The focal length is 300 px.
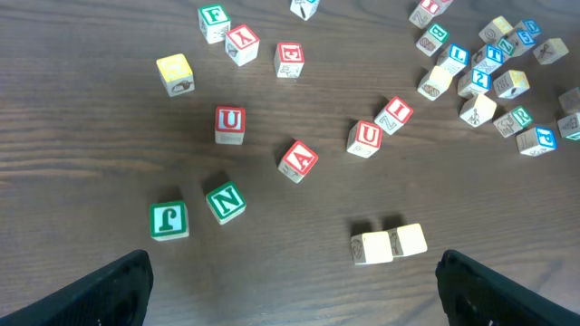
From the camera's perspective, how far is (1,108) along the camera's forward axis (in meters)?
0.292

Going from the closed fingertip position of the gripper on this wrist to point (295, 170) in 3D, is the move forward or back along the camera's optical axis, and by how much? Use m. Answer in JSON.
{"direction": "forward", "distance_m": 0.214}

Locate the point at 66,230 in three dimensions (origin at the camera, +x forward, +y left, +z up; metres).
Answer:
(0.269, 0.208, -0.062)

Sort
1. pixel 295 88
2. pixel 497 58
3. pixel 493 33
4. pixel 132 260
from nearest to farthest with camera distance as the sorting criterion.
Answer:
pixel 132 260 → pixel 295 88 → pixel 497 58 → pixel 493 33

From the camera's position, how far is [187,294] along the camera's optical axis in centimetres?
27.4

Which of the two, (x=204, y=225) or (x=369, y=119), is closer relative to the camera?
(x=204, y=225)

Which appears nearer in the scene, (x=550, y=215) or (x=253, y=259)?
(x=253, y=259)

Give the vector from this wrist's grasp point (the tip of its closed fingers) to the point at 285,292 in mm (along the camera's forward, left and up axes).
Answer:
(198, 6, -95)

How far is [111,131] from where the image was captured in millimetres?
309

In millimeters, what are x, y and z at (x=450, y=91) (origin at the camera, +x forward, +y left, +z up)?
(442, -240, 108)

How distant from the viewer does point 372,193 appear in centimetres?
35.3

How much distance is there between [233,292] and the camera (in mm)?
283

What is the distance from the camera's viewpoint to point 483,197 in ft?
1.275

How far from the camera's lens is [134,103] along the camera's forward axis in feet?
1.065

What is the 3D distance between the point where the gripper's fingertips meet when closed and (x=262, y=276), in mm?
216

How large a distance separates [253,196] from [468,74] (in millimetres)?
364

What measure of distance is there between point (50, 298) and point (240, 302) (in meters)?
0.241

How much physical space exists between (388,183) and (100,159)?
12.65 inches

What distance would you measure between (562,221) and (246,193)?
1.432ft

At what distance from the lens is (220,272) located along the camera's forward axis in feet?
0.940

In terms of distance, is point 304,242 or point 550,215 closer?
point 304,242

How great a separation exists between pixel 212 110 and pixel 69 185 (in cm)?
16.0

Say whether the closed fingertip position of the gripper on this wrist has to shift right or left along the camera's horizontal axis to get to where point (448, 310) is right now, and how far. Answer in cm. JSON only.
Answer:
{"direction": "right", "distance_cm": 5.1}

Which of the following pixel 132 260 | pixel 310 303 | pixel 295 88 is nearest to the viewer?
pixel 132 260

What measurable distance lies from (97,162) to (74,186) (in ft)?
0.097

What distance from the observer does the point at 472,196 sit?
0.385 meters

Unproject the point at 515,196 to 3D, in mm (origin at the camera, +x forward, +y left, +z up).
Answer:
(402, -307, -46)
